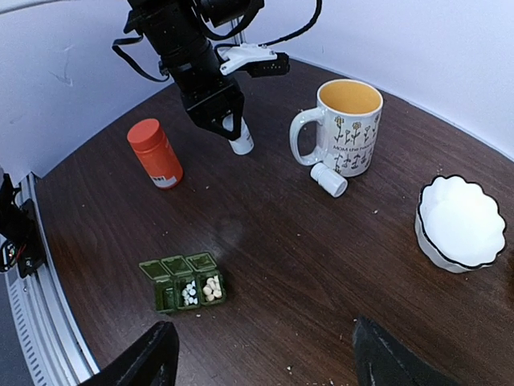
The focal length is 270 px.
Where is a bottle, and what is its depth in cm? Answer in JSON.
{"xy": [147, 138], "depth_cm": 34.4}
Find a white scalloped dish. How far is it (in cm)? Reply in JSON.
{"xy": [459, 221], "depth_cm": 31.1}
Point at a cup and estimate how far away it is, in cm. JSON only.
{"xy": [345, 100], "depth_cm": 36.6}
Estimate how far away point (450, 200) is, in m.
0.33
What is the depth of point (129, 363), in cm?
6.1
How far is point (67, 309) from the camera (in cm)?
30.8
